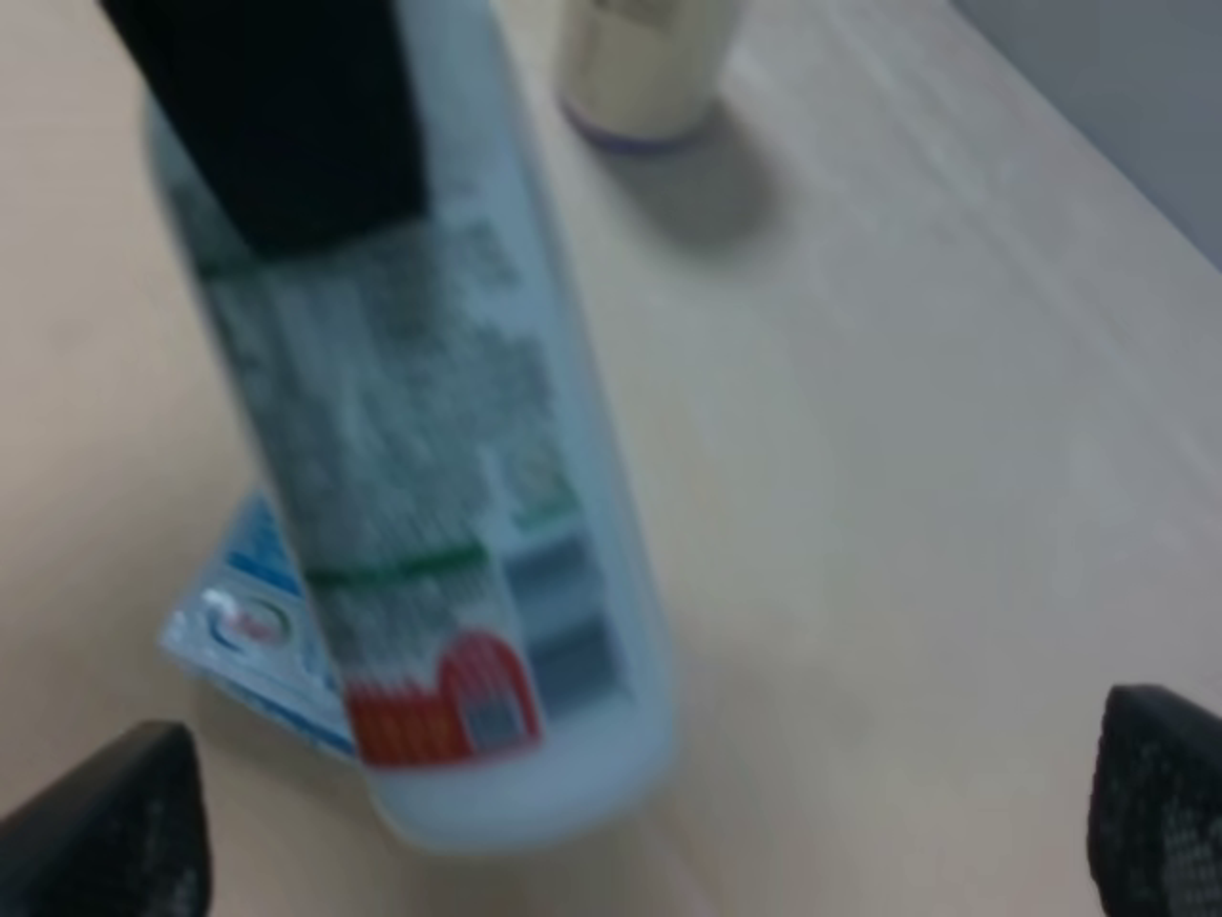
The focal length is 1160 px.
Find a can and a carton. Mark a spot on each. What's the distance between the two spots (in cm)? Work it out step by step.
Can: at (640, 65), depth: about 45.5 cm
Carton: at (239, 619), depth: about 33.0 cm
Gap across the image: about 23.0 cm
Depth gap = 45.5 - 33.0 = 12.5 cm
Distance = sqrt(gap across the image^2 + depth gap^2) = sqrt(23.0^2 + 12.5^2) = 26.2 cm
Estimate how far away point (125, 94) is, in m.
0.452
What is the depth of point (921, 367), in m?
0.461
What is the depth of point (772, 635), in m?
0.400
